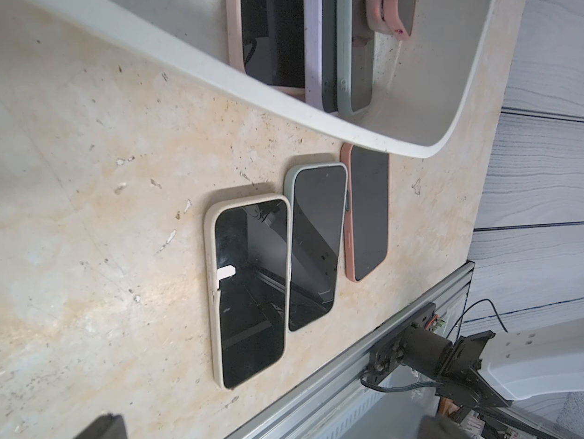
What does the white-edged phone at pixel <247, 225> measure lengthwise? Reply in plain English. Probably 5.8 in.
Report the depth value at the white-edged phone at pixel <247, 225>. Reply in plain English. 9.1 in, roughly.
